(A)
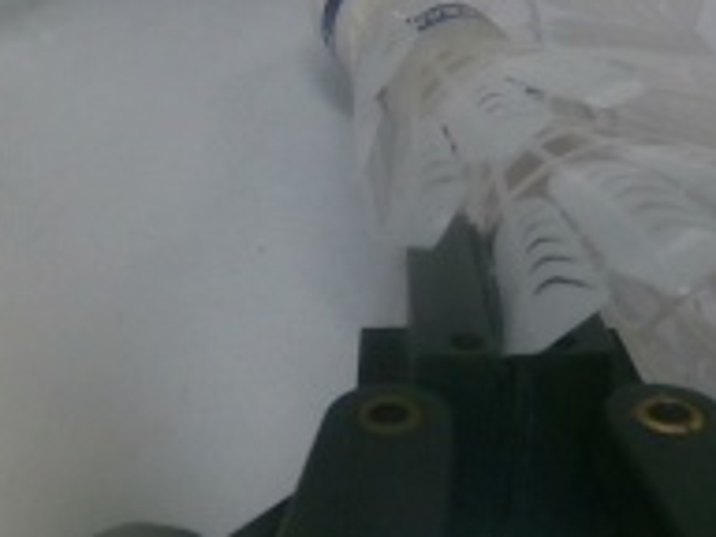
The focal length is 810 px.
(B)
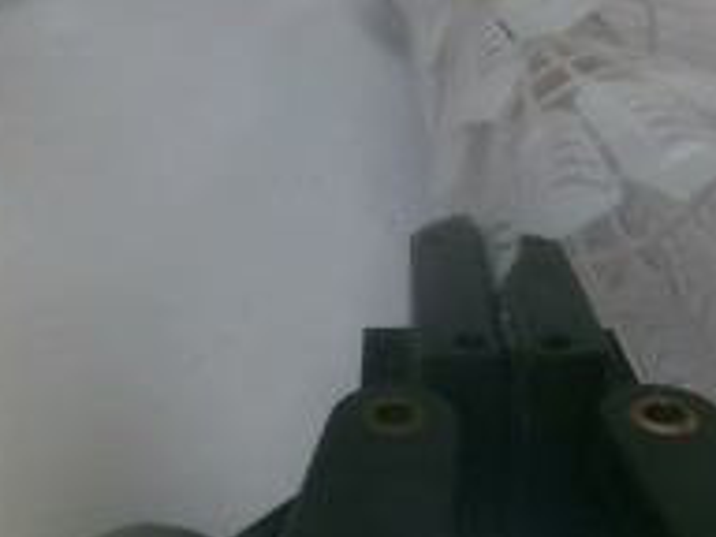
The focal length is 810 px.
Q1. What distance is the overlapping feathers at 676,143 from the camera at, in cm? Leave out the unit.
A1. 9.5

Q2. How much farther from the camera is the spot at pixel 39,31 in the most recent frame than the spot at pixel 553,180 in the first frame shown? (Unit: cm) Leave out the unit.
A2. 9.2

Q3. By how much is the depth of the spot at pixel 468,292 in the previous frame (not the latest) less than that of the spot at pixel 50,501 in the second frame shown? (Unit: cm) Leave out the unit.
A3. 4.2

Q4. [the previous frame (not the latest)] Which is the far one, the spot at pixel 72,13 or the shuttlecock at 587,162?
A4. spot at pixel 72,13

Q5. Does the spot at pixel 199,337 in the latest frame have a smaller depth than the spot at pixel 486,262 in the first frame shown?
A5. Nope

